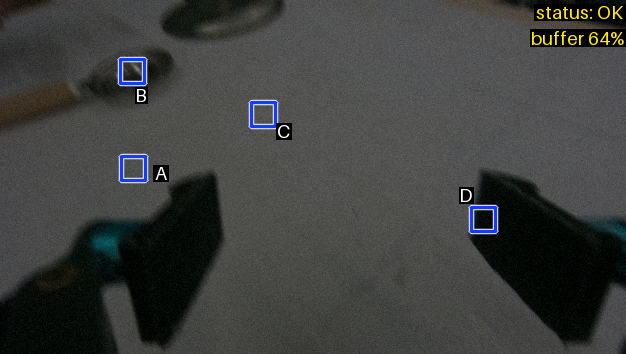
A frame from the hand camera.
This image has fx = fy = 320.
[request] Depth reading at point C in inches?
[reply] 9.6 inches.
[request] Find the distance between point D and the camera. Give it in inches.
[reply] 3.8 inches.
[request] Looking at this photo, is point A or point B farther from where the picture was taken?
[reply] Point B.
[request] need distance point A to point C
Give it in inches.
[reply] 3.9 inches.
